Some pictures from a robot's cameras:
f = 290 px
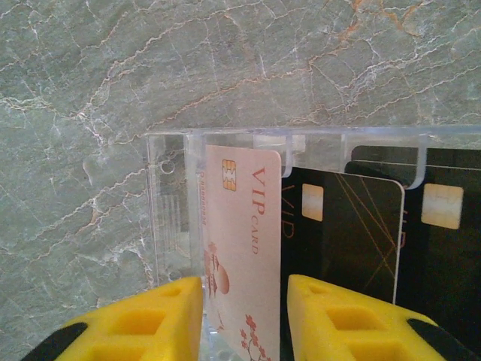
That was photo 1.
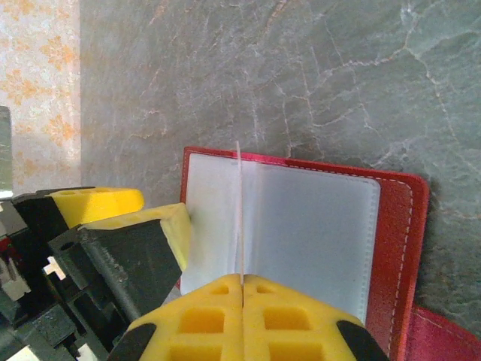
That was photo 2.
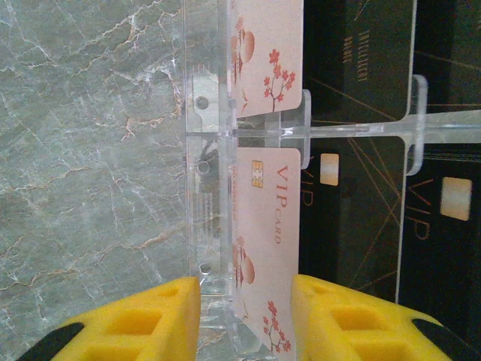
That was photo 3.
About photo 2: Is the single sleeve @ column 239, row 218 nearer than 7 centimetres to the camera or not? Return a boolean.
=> false
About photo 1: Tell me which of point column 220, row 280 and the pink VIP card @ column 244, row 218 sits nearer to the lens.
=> the pink VIP card @ column 244, row 218
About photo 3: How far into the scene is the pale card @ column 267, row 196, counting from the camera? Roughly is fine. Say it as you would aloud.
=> twelve centimetres
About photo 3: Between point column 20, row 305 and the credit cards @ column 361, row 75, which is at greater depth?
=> point column 20, row 305
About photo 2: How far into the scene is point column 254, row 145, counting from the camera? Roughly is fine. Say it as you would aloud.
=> fifteen centimetres
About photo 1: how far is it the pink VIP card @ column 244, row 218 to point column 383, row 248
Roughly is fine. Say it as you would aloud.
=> five centimetres
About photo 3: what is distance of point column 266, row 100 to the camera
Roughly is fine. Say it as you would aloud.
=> twelve centimetres
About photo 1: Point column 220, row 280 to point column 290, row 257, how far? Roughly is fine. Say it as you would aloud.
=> four centimetres
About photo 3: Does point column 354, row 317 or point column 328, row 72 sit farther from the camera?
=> point column 328, row 72
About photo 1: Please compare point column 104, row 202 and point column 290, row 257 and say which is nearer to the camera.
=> point column 290, row 257
